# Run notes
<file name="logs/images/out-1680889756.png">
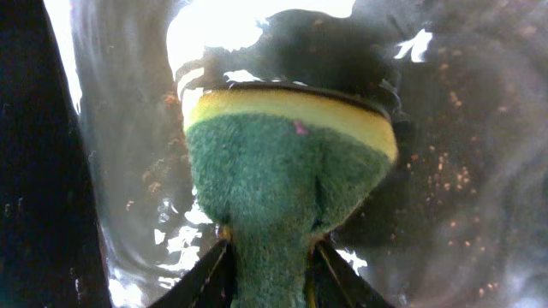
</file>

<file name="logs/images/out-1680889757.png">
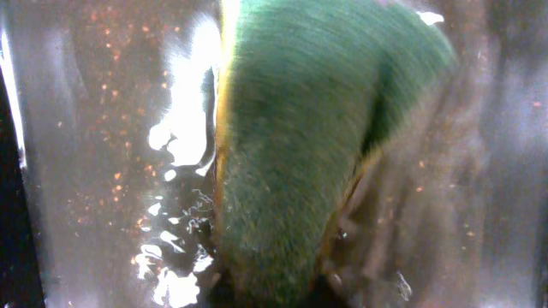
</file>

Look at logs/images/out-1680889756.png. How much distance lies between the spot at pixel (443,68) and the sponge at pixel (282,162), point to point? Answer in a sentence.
The 3D distance between the spot at pixel (443,68) and the sponge at pixel (282,162) comes to 5.6 cm.

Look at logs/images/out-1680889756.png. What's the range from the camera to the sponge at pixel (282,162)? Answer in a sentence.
The sponge at pixel (282,162) appears at a camera distance of 8.3 cm.

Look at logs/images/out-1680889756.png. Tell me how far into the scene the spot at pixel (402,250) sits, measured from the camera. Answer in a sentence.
The distance between the lens and the spot at pixel (402,250) is 10.0 cm.

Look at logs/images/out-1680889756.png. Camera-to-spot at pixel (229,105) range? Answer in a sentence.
From the look of it, the spot at pixel (229,105) is 8.7 cm from the camera.

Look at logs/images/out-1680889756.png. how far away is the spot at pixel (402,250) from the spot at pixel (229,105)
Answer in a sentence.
The straight-line distance between the spot at pixel (229,105) and the spot at pixel (402,250) is 7.9 cm.

